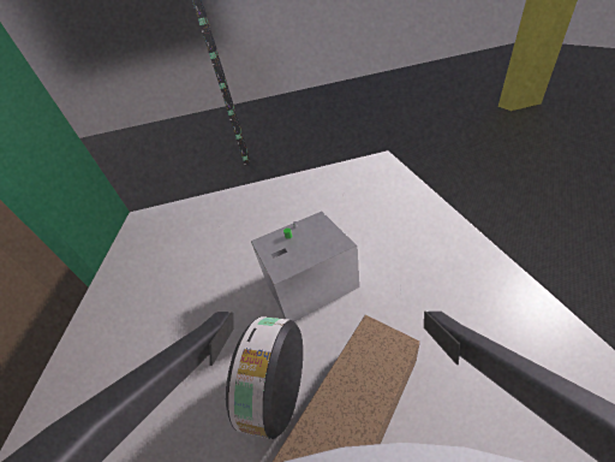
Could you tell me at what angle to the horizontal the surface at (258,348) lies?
2 degrees
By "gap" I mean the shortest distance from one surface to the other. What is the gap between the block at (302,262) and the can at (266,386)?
0.026 m
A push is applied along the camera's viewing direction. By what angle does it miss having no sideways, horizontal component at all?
51 degrees
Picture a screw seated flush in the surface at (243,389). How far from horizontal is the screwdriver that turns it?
51 degrees
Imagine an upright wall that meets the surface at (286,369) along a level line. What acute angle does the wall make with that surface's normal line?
90 degrees
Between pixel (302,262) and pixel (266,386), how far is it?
0.123 m
